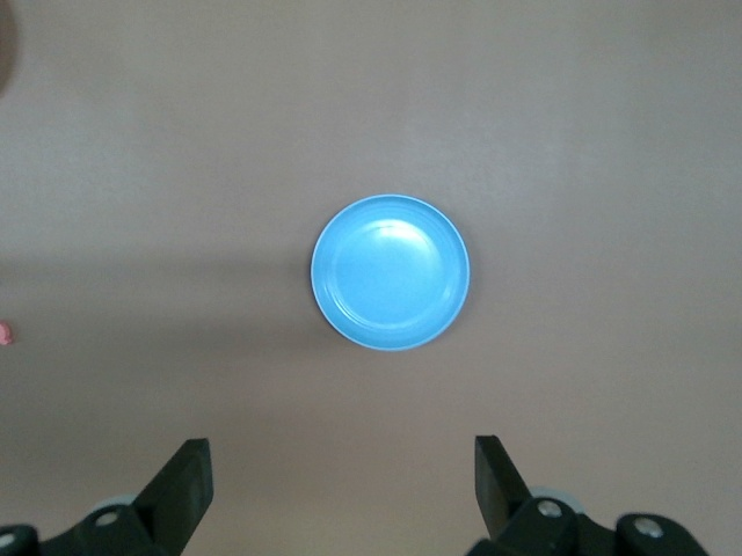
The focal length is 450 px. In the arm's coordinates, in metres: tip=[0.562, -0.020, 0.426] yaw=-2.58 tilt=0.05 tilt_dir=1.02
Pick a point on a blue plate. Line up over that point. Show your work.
Blue plate: at (390, 261)
Going straight down, the gripper lands at: (378, 280)
Gap right in the picture ≈ 0.015 m
Gap up in the picture ≈ 0.025 m
Picture right, in the arm's axes = (cos(yaw), sin(yaw)) = (cos(-2.58), sin(-2.58)) = (-0.846, -0.533)
Picture up, in the arm's axes = (-sin(yaw), cos(yaw)) = (0.533, -0.846)
Move = gap right * picture right + gap up * picture up = 0.015 * (-0.846, -0.533) + 0.025 * (0.533, -0.846) = (0.001, -0.029) m
Target = tip + move = (0.562, -0.020) + (0.001, -0.029) = (0.563, -0.049) m
Distance to move = sqrt(0.001^2 + (-0.029)^2) = 0.029 m
Lined up already (within 0.02 m)? 0.029 >= 0.02, so no
